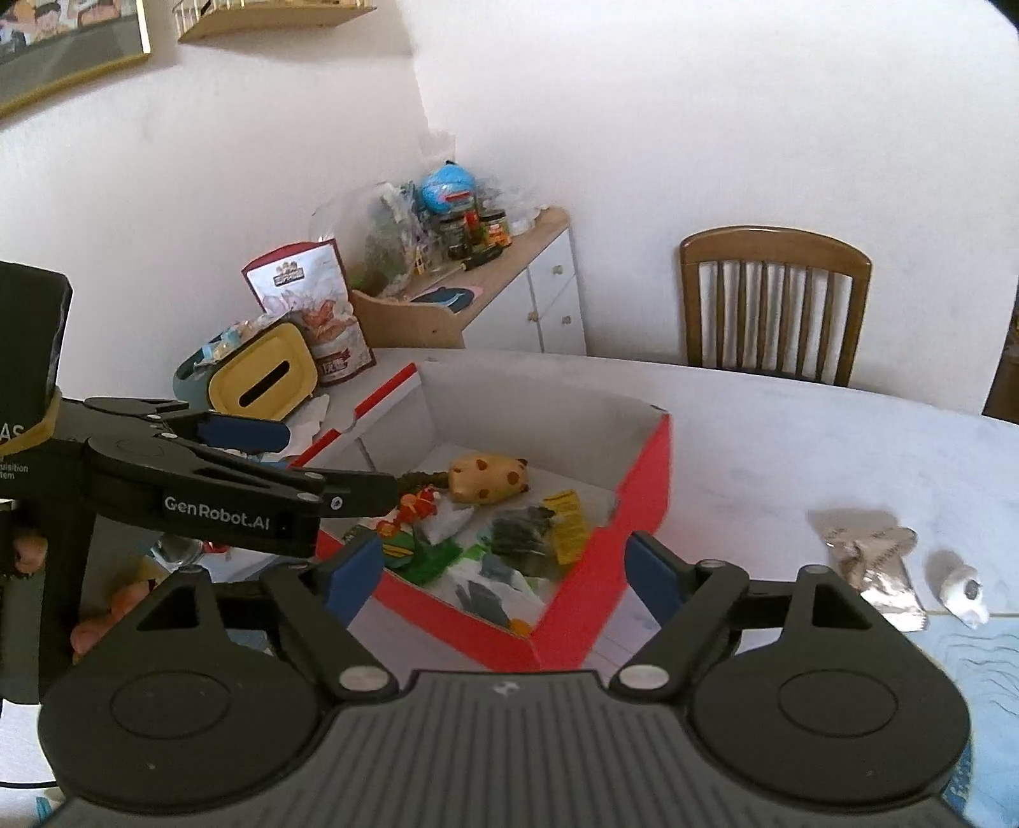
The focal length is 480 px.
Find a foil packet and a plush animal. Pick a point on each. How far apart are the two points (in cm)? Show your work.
Foil packet: pixel (868, 558), depth: about 27.1 cm
Plush animal: pixel (479, 478), depth: about 42.6 cm
Offset across the image: about 29.9 cm
Depth offset = 42.6 - 27.1 = 15.5 cm
Distance = sqrt(offset across the image^2 + depth offset^2) = sqrt(29.9^2 + 15.5^2) = 33.7 cm
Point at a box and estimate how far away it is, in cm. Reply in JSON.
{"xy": [606, 446], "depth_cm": 40.6}
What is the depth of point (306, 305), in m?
0.653
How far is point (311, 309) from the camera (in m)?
0.656
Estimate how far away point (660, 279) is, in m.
1.138
